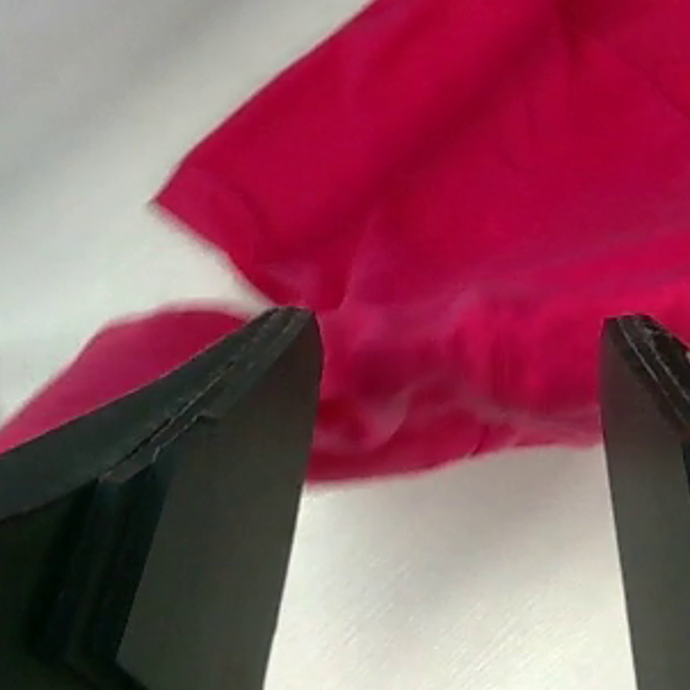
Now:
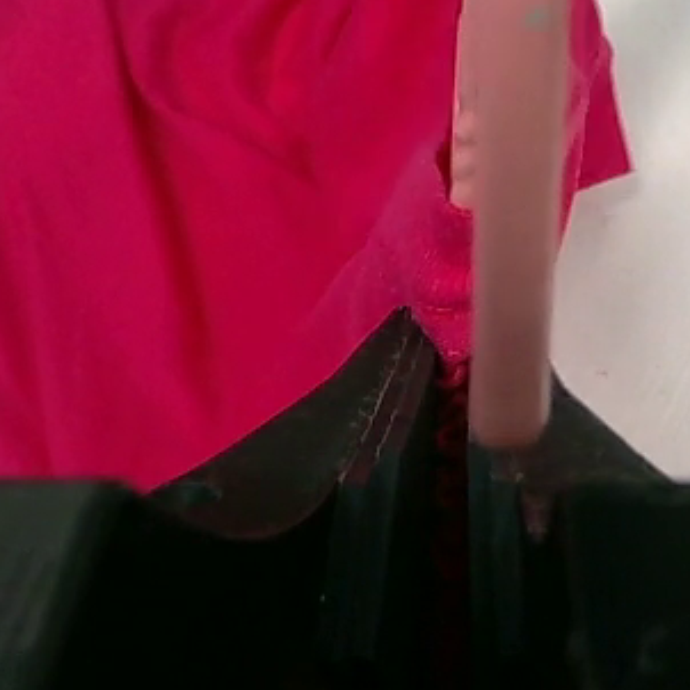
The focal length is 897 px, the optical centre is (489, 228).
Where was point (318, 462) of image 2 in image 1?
on the gripper
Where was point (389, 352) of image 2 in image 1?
on the gripper
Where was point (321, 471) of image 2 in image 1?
on the gripper
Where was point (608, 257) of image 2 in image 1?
out of view
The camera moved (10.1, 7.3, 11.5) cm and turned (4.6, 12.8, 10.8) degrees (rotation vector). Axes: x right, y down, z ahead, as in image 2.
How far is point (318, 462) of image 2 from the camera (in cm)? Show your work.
Same point in image 1: it moves with the camera, so can't triangulate
Depth ≈ 8.3 cm
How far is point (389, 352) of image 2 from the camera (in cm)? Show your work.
Same point in image 1: it moves with the camera, so can't triangulate
Depth ≈ 11.8 cm
